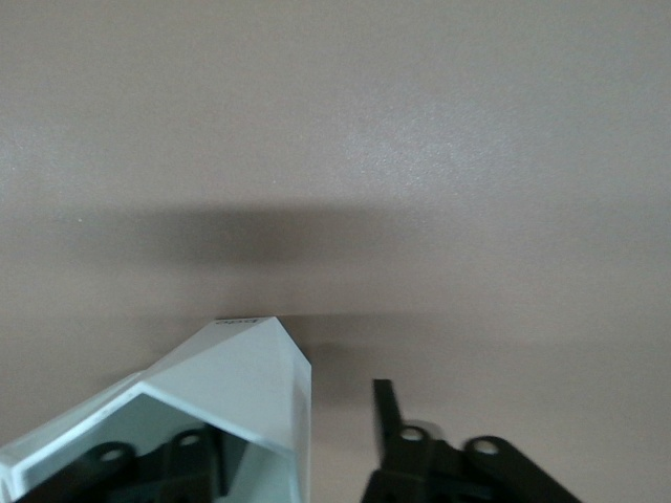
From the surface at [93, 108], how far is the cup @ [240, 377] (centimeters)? 14.4 cm
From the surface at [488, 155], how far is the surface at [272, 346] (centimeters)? 12.9 cm
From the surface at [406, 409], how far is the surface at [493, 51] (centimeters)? 17.4 cm
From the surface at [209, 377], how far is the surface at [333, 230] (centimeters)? 9.1 cm
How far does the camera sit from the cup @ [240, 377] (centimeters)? 13.5 cm
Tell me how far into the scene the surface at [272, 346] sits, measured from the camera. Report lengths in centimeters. 16.9 cm
